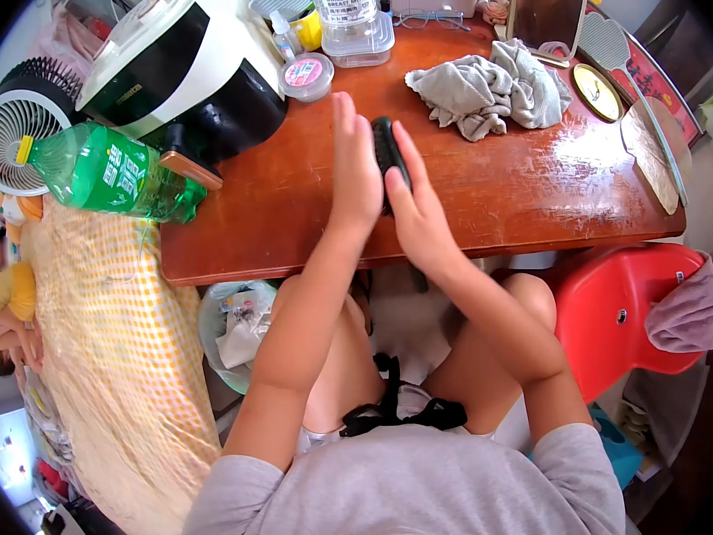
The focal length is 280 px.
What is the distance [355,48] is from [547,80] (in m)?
0.302

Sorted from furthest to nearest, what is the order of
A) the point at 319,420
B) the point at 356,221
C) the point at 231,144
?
the point at 319,420, the point at 231,144, the point at 356,221

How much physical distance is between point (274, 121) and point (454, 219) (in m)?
0.309

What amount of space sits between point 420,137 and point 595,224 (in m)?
0.320

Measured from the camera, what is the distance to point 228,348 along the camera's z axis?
0.590 m

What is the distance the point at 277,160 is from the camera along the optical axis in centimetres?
37.9

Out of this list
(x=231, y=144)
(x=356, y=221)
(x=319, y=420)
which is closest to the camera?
(x=356, y=221)

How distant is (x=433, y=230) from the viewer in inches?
9.59

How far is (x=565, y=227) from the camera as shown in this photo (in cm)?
32.4

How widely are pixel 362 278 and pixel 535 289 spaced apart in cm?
49.0

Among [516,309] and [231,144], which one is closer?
[516,309]

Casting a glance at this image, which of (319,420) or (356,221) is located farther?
(319,420)

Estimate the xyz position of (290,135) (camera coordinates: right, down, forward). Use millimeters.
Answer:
(-102, -204, 380)

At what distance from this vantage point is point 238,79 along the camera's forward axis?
27.2 cm

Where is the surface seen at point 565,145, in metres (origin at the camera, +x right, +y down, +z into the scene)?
(0.345, -0.200, 0.319)

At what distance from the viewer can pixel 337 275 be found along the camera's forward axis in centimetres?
27.0

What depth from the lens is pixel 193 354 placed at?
1.708ft

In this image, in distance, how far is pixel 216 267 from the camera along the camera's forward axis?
396mm

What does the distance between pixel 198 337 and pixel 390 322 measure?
52.2 cm

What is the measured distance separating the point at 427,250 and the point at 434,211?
0.123ft

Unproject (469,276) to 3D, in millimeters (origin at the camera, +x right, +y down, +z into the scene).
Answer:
(110, 9, 250)

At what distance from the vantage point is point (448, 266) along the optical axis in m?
0.248
